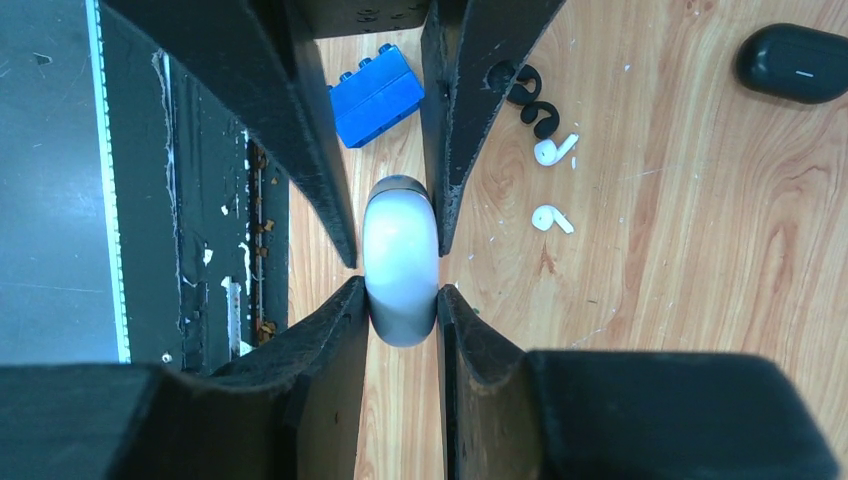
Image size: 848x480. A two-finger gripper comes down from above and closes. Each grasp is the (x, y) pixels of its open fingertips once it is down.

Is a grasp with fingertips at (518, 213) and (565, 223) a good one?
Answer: Yes

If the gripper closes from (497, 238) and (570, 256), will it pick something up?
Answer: No

